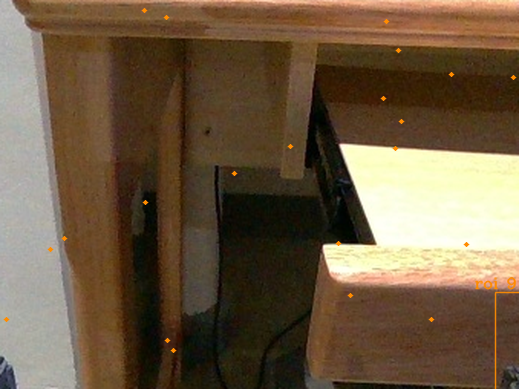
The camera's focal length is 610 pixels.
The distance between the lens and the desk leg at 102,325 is 16 inches.
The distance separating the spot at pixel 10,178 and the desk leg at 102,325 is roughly 13 inches.
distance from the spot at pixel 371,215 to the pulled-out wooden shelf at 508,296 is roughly 3 inches
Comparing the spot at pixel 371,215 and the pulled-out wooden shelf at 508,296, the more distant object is the spot at pixel 371,215.
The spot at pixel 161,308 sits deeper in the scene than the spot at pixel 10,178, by 13 inches.
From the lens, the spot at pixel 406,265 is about 8 inches away.
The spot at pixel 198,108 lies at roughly 33 inches from the camera.
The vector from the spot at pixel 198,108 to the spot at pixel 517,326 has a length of 27 inches.
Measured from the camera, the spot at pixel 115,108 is 14 inches away.
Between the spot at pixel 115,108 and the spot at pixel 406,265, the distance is 8 inches.
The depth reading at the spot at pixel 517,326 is 8 inches.
